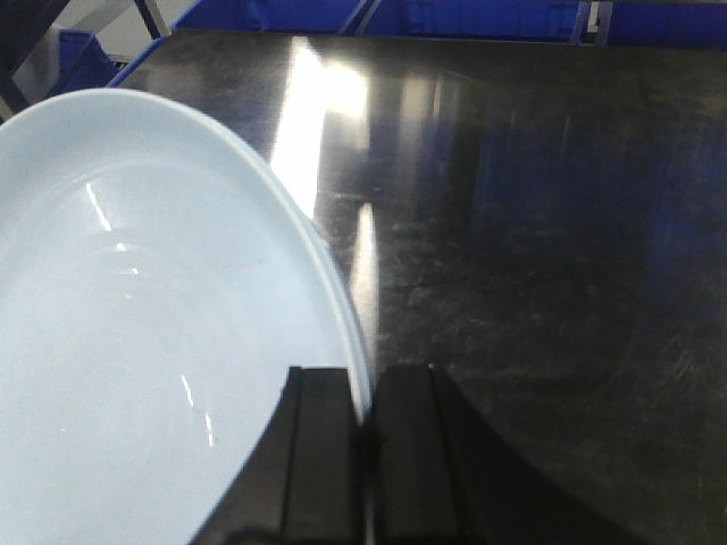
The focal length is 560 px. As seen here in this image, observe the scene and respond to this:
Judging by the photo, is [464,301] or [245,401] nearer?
[245,401]

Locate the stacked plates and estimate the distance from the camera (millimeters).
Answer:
(138, 295), 175 millimeters

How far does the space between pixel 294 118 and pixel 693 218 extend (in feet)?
1.115

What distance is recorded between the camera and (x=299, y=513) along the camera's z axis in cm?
7.5

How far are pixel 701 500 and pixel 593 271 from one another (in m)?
0.142

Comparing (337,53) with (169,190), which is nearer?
(169,190)

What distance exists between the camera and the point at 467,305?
357mm

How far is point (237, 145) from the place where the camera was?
0.143m

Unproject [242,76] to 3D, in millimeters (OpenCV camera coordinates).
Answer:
(-128, -188, 601)

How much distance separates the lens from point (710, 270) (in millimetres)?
347

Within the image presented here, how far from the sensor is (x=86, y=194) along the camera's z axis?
0.181 meters

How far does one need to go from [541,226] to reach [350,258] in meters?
0.135

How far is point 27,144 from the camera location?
174mm

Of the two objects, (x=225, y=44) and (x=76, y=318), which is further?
(x=225, y=44)

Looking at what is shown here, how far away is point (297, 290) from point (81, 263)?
0.259 ft

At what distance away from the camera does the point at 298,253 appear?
14.5 centimetres

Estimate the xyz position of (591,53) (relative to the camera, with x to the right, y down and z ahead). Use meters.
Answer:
(0.212, -0.185, 0.526)

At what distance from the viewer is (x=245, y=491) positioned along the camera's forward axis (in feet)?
0.255
